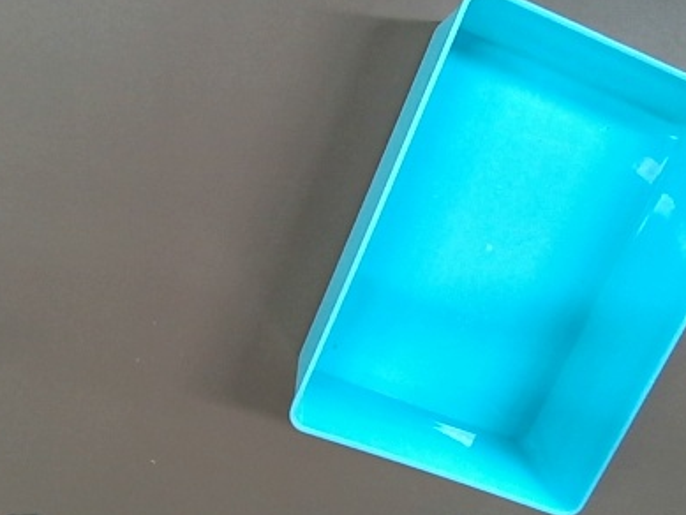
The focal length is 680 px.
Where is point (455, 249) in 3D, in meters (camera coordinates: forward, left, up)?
(0.570, -0.092, 0.006)

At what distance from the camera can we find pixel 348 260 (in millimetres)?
483

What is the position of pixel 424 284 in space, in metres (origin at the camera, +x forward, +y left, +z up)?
(0.575, -0.066, -0.023)

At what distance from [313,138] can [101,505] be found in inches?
14.77

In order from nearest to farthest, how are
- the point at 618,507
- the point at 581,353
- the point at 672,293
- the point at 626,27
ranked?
the point at 672,293, the point at 626,27, the point at 581,353, the point at 618,507

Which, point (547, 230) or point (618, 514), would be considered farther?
point (618, 514)

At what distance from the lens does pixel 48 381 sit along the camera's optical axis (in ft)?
1.84

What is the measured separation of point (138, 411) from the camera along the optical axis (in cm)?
57.5

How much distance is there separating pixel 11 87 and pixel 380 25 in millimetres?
283

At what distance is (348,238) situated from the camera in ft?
1.83

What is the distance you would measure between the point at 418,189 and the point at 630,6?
0.21 m

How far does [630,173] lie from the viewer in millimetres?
569

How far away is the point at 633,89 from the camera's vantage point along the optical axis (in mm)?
511

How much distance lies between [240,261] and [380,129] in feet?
0.50

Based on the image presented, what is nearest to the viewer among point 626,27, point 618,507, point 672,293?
point 672,293

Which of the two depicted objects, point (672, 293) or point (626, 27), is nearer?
point (672, 293)

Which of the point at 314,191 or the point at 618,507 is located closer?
the point at 314,191

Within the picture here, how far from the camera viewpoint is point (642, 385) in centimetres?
47.5

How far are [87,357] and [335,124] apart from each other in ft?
0.93

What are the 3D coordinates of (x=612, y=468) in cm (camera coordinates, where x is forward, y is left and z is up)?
(63.6, -24.7, -19.4)

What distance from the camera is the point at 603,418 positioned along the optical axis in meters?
0.50

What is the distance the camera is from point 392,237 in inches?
22.17

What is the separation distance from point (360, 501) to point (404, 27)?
40.8 centimetres
